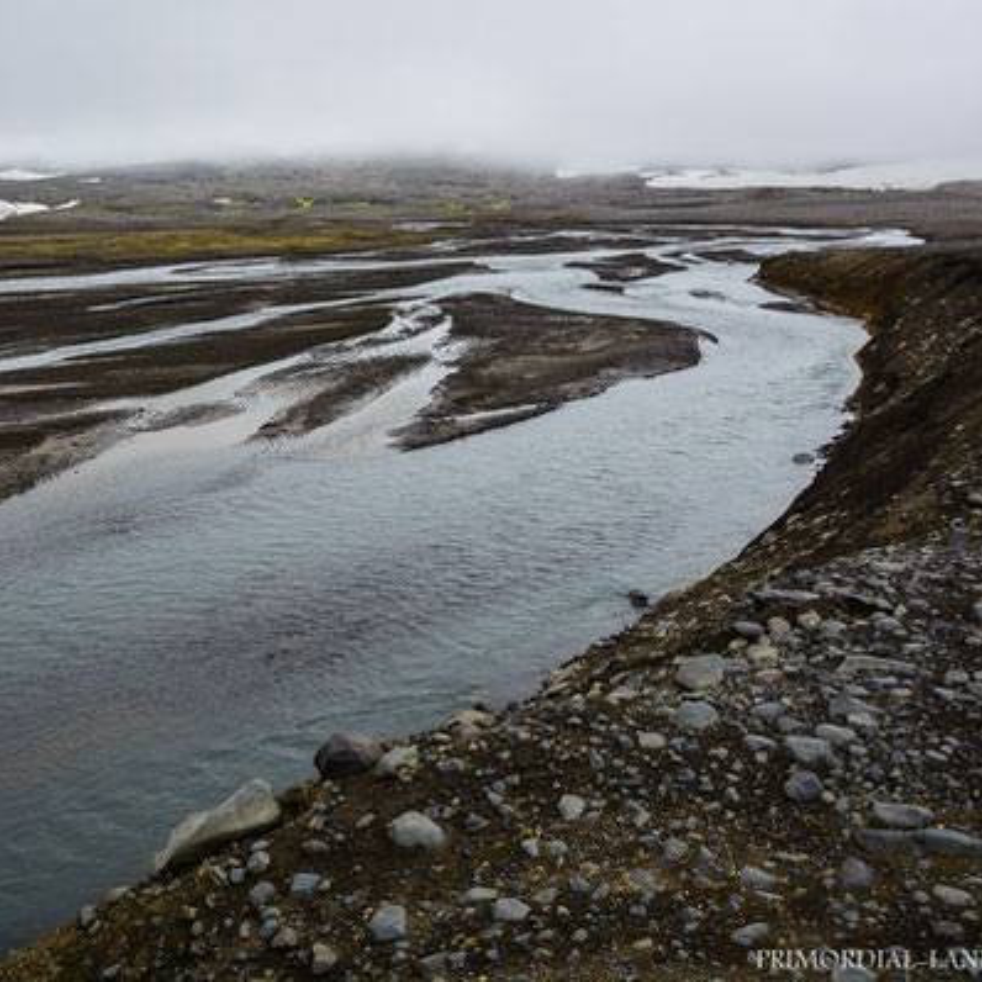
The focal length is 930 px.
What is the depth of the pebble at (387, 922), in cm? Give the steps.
Edge pixels: (387, 901), (387, 942)
Real span ≈ 29.1 cm
Span in pixels = 942 - 901 = 41 px
Distance from the camera = focal length × real span / span in pixels = 930 × 29.1 / 41 = 660.1 cm
